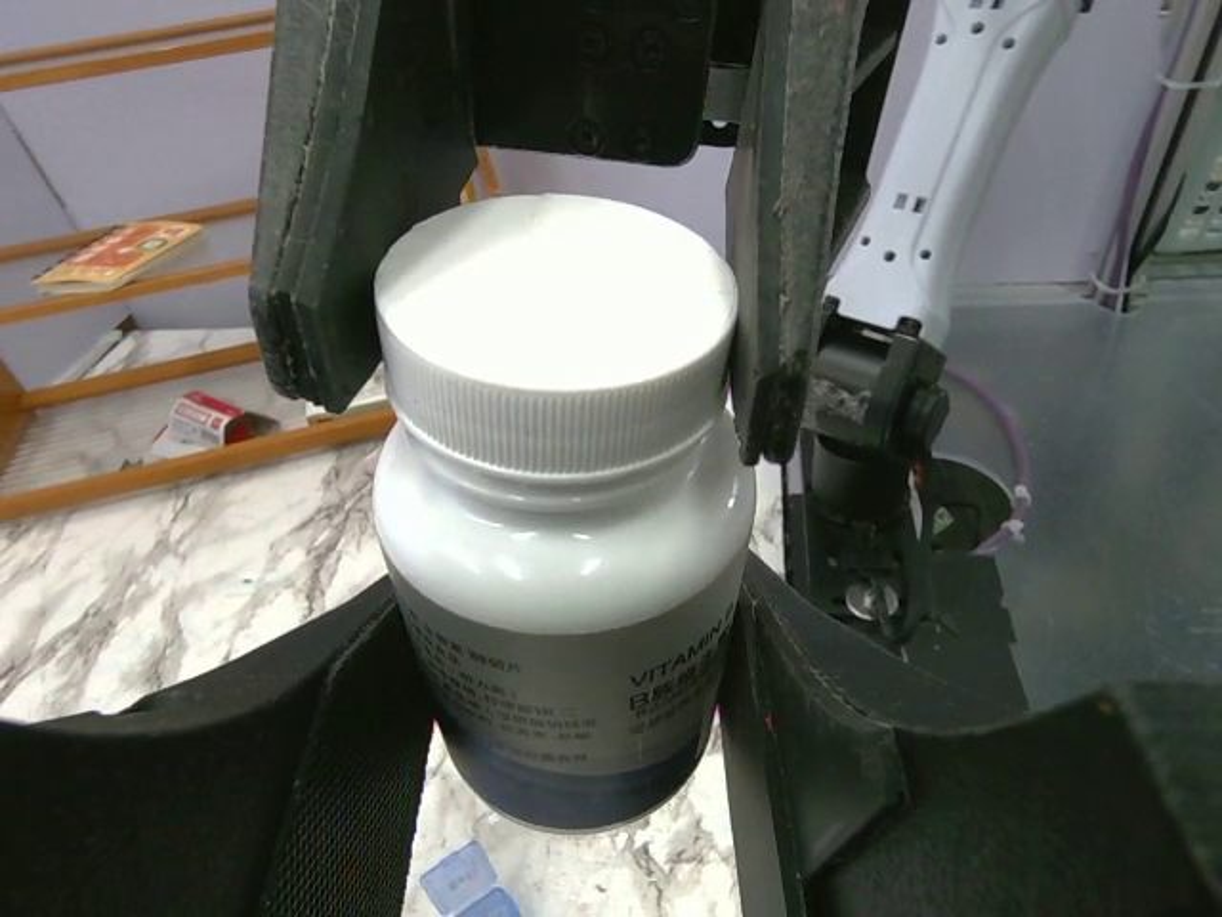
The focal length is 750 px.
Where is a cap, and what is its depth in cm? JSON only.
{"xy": [558, 325], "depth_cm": 7.4}
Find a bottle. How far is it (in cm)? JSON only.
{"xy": [566, 491], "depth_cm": 7.7}
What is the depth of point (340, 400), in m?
0.077
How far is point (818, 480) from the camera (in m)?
0.492
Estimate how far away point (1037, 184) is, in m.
0.635
